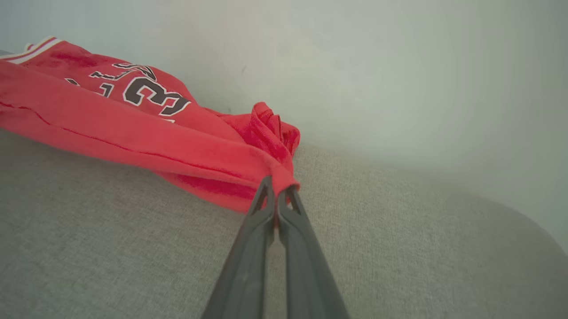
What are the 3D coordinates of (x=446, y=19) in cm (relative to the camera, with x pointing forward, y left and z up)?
(24.9, -19.4, 18.7)

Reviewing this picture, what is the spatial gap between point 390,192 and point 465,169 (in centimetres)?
24.8

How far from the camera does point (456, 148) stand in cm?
35.5

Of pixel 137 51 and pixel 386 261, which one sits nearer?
pixel 386 261

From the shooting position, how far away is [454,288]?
0.575ft

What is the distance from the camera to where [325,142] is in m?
0.417

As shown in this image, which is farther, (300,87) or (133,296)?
(300,87)

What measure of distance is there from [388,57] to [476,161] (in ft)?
0.786

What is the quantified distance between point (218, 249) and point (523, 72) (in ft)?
1.360

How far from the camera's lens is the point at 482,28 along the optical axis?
24.4 cm

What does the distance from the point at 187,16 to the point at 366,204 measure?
14.55 inches

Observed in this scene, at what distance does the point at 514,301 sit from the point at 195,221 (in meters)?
0.282

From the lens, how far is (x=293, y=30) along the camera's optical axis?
30.1 centimetres

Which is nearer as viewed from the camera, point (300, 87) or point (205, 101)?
point (300, 87)

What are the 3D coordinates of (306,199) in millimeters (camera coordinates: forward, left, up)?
(208, -22, -22)

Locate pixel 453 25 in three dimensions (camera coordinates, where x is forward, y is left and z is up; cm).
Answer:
(25.1, -20.4, 18.1)

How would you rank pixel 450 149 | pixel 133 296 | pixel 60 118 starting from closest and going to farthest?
pixel 133 296
pixel 60 118
pixel 450 149

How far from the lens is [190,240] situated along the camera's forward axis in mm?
162

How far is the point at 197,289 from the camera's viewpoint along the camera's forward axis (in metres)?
0.142

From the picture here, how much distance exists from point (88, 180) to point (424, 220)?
31.4 cm

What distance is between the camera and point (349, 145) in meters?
0.407

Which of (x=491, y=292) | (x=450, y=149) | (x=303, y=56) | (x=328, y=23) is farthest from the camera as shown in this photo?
(x=450, y=149)

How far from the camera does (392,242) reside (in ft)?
0.635
